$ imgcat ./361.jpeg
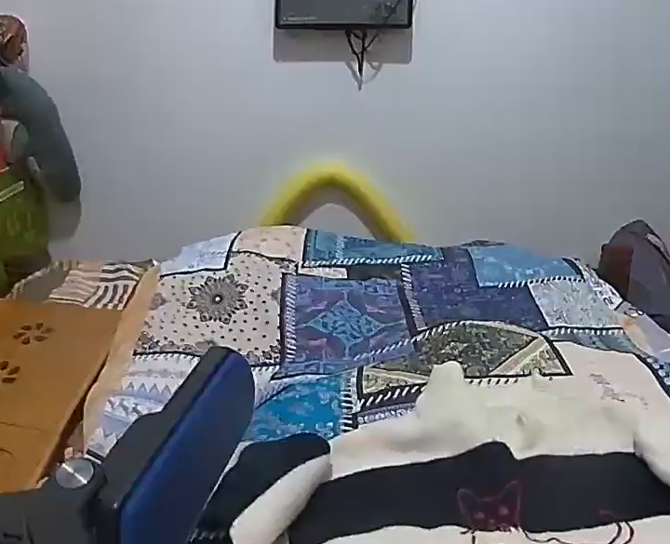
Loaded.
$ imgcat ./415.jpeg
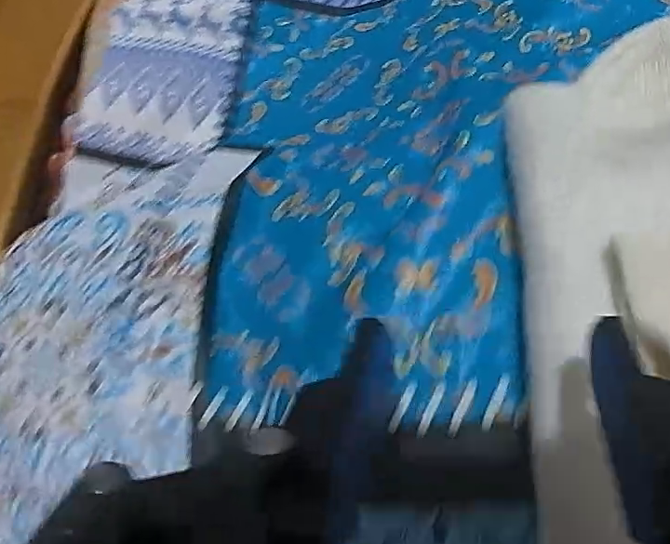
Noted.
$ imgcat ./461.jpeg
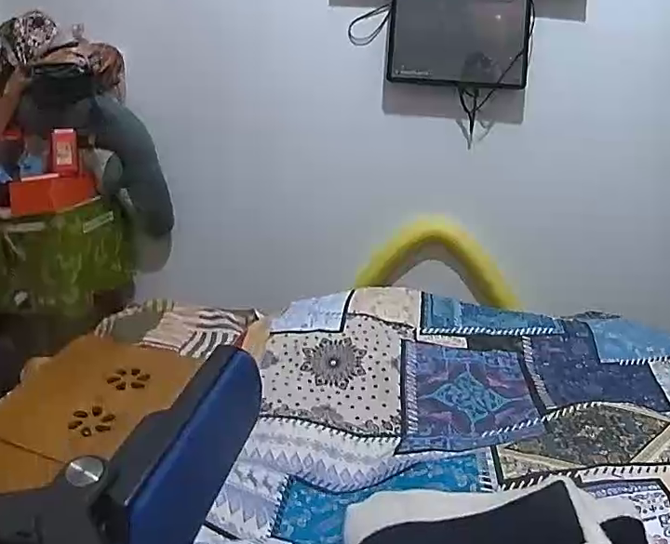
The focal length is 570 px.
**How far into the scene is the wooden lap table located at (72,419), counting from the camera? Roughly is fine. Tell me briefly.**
79 centimeters from the camera.

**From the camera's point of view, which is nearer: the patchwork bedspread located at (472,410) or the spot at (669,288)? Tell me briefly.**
the patchwork bedspread located at (472,410)

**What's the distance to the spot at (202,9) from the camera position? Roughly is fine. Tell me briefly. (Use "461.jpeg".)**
Approximately 164 centimeters.

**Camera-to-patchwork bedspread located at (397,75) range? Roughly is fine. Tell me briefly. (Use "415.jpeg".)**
Roughly 28 centimeters.

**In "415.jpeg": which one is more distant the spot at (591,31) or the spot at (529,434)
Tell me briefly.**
The spot at (591,31) sits farther back.

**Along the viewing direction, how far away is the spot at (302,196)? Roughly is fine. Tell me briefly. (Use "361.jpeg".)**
Looks like 177 centimeters.

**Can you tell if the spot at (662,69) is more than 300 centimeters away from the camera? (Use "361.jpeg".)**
No.

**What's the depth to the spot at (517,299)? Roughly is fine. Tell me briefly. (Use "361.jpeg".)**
It's about 90 centimeters away.

